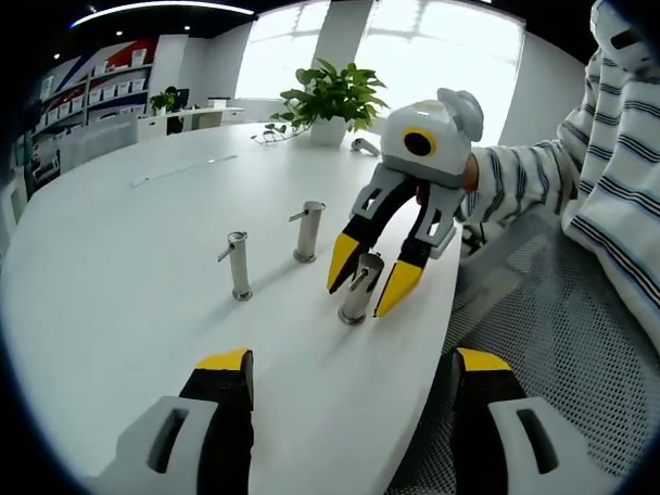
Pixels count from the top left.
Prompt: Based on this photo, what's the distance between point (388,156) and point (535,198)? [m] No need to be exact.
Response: 0.23 m

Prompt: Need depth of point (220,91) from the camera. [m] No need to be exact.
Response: 3.23 m

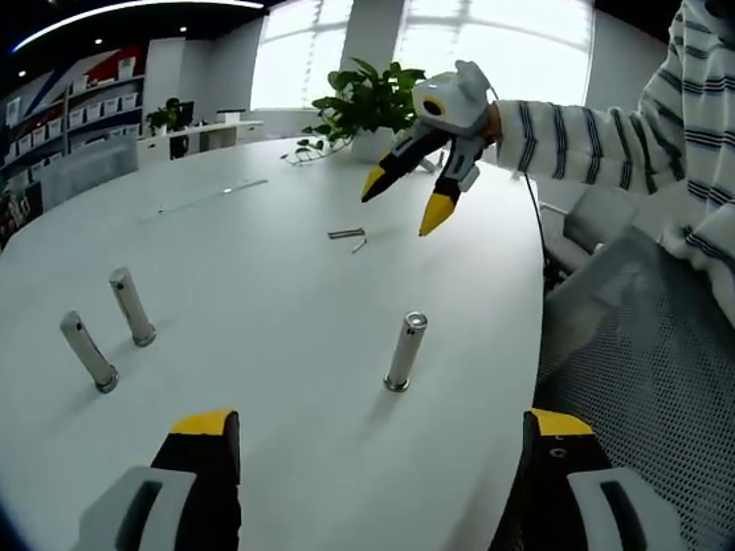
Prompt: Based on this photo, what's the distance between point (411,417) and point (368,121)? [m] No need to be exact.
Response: 0.79 m

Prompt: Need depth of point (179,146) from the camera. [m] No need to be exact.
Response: 2.67 m

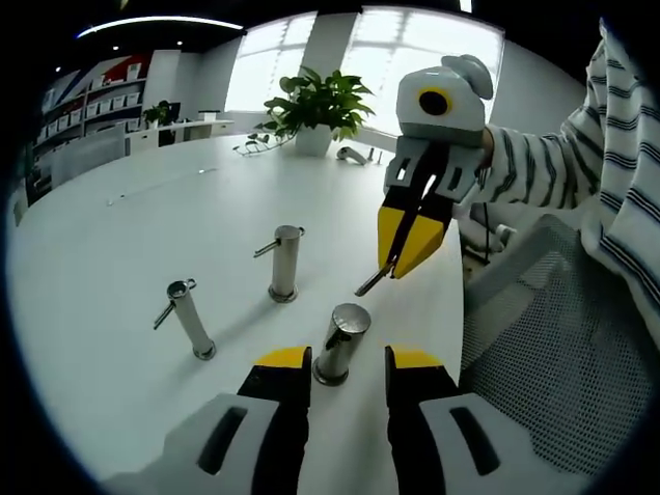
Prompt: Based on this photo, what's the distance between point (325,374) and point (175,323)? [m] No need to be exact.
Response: 0.12 m

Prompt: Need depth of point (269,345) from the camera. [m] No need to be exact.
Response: 0.15 m

